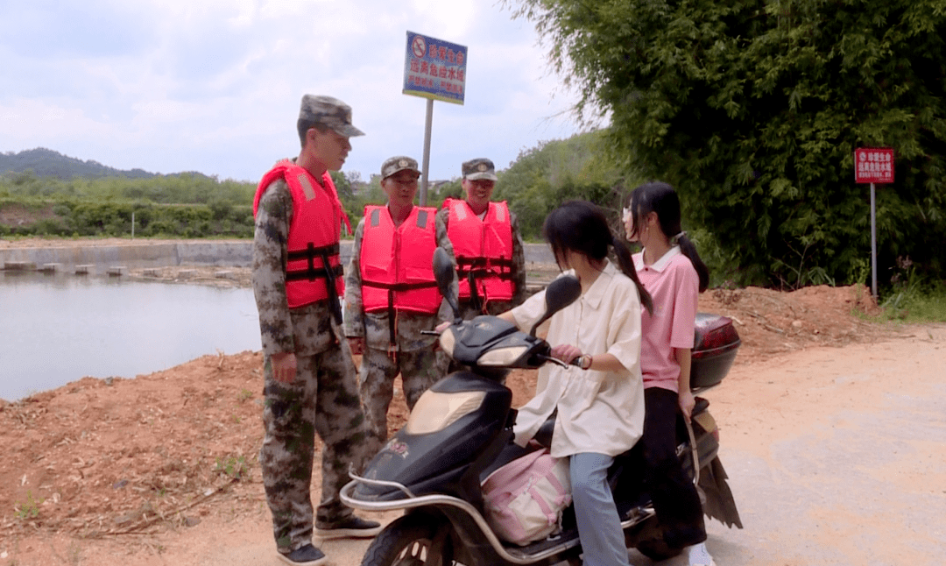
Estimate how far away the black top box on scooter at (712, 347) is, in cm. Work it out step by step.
Edges: (716, 314), (709, 387)
Physical size ≈ 31.7 cm
Apparent size = sqrt((716 - 709)^2 + (387 - 314)^2) = 73 px
Focal length ≈ 810 px
Distance = focal length * physical size / apparent size = 810 * 31.7 / 73 = 351.7 cm
